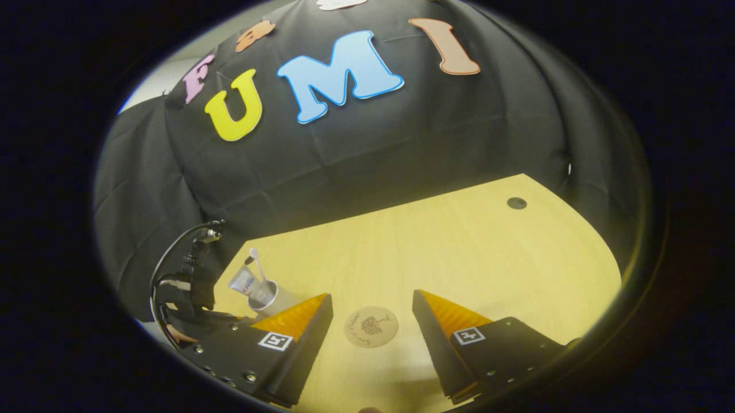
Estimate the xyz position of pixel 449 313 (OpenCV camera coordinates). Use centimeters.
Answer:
(5.3, 6.3, 9.7)

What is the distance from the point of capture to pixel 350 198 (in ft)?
2.061

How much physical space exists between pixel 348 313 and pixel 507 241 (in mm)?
320

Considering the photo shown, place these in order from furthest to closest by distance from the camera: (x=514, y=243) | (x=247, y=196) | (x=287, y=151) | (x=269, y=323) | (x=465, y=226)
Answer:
(x=247, y=196), (x=287, y=151), (x=465, y=226), (x=514, y=243), (x=269, y=323)

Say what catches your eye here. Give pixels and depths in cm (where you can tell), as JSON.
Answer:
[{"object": "cup", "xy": [269, 297]}, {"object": "coaster", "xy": [370, 327], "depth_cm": 24.2}]

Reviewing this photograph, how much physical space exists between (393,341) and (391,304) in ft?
0.230

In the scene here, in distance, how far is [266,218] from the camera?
0.766 metres

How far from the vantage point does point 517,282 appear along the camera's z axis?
205mm

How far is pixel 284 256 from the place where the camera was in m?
0.499

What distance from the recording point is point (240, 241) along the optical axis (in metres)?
0.878

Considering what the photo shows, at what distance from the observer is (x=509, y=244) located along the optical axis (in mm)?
272

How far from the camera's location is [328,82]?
15.43 inches

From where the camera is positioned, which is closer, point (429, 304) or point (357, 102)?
point (429, 304)

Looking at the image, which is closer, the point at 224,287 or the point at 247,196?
the point at 224,287

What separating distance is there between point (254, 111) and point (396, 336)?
82.4 centimetres

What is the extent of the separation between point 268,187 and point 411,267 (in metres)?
0.633

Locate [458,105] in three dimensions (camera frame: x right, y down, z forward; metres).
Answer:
(0.259, -0.369, 0.372)

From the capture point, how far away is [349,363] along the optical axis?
19.2cm
